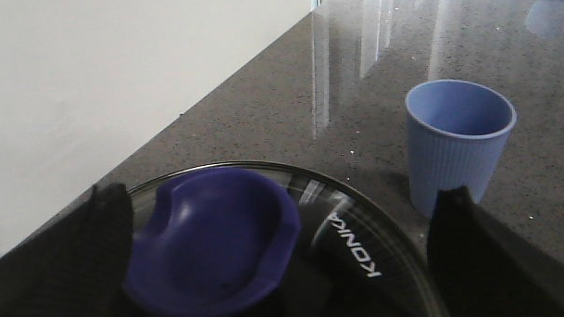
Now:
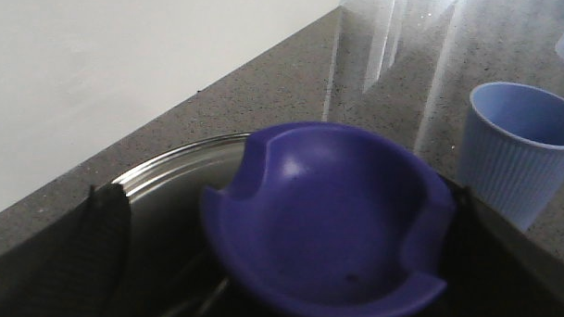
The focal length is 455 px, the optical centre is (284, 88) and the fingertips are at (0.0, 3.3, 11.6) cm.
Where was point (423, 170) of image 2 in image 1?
[283, 199]
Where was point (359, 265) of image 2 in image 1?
[231, 276]
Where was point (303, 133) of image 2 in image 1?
[198, 181]
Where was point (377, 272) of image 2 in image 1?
[241, 277]
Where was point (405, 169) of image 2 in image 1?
[271, 200]
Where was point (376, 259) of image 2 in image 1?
[243, 268]
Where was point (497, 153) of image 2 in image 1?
[431, 147]
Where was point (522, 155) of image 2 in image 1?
[451, 146]
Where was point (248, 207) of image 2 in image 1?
[157, 243]
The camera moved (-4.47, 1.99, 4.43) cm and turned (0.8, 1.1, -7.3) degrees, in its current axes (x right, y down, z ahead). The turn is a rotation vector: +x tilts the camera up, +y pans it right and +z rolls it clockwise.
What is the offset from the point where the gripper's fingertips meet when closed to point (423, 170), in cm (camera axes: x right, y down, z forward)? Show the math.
Same point in image 1: (283, 199)
Lens distortion: small
With the camera's turn undone = (283, 199) rotated by (-0.8, -1.1, 7.3) degrees = (260, 204)
Parallax in x = 260 − 423 = -163 px
Pixels from centre = 260 − 284 = -24 px
Depth = (focal length × move right − pixels from centre × move ahead) / parallax = (455 × (-4.47) − (-24) × 4.43) / (-163) = (-2033.85 − (-106.32)) / (-163) = -1927.53 / (-163) = 11.8 cm
Right of the camera = (x − centre x) × depth / focal length = (423 − 284) × 11.8 / 455 = 3.6 cm
Down from the camera = (y − centre y) × depth / focal length = (170 − 88) × 11.8 / 455 = 2.1 cm
Offset = (right, down, depth) − fingertips = (3.6, 2.1, 11.8) − (0.0, 3.3, 11.6) = (3.6, -1.2, 0.2) cm
If I closed now, would that point be between the fingertips? maybe
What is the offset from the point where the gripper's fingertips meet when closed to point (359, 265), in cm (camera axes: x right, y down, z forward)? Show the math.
Same point in image 1: (231, 276)
Lens distortion: small
With the camera's turn undone = (231, 276) rotated by (-0.8, -1.1, 7.3) degrees = (198, 275)
Parallax in x = 198 − 359 = -161 px
Pixels from centre = 198 − 284 = -86 px
Depth = (focal length × move right − pixels from centre × move ahead) / parallax = (455 × (-4.47) − (-86) × 4.43) / (-161) = (-2033.85 − (-380.98)) / (-161) = -1652.87 / (-161) = 10.3 cm
Right of the camera = (x − centre x) × depth / focal length = (359 − 284) × 10.3 / 455 = 1.7 cm
Down from the camera = (y − centre y) × depth / focal length = (265 − 88) × 10.3 / 455 = 4.0 cm
Offset = (right, down, depth) − fingertips = (1.7, 4.0, 10.3) − (0.0, 3.3, 11.6) = (1.7, 0.7, -1.3) cm
If I closed now, would that point be between the fingertips? yes
